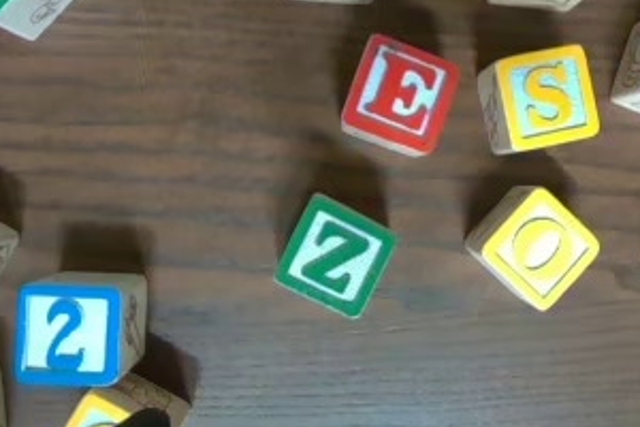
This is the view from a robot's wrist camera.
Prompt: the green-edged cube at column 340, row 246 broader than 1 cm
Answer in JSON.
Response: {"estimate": true}

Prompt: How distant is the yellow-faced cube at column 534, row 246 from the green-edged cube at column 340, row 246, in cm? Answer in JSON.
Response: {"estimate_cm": 6}

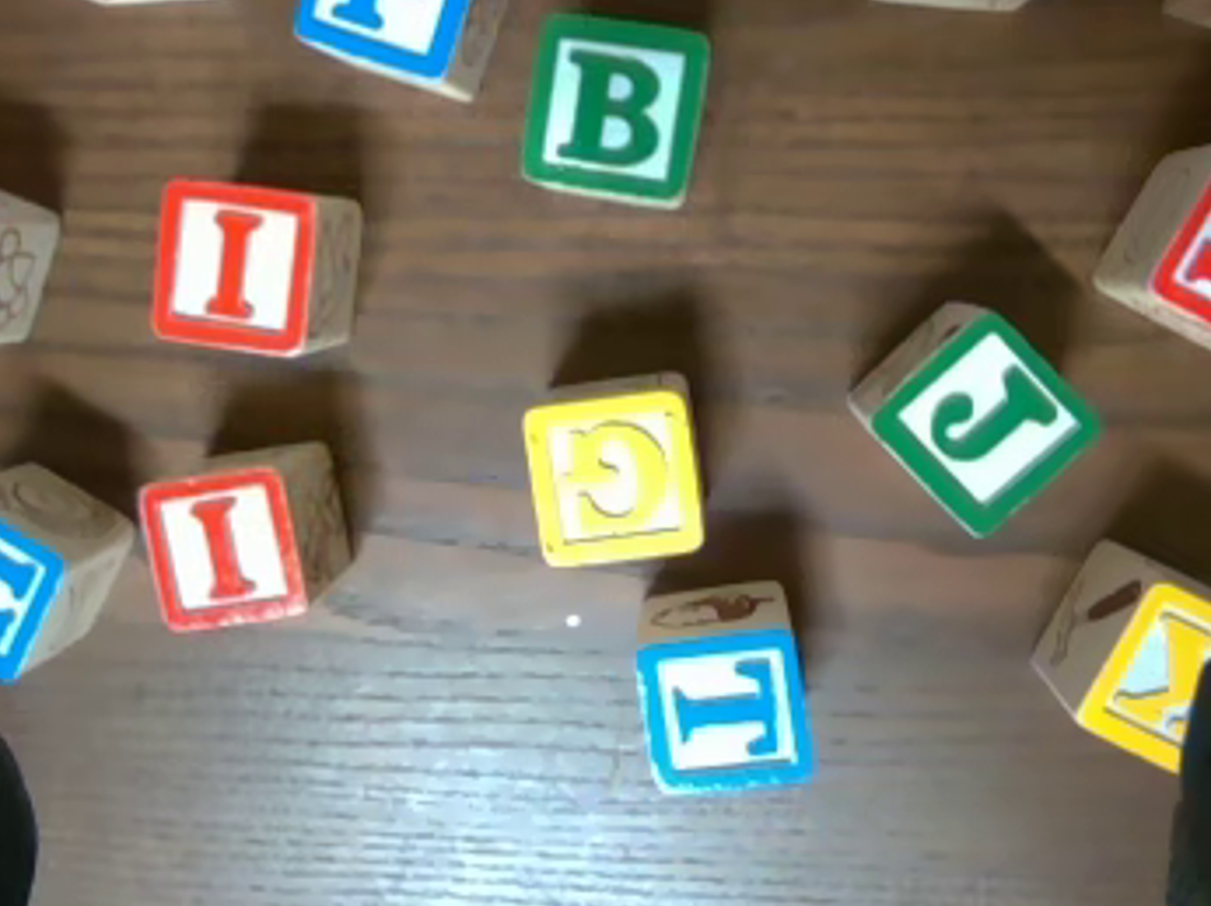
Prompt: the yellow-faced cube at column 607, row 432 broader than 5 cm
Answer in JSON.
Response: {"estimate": false}

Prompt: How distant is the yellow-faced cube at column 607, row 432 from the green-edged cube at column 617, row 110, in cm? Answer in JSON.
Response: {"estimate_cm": 6}

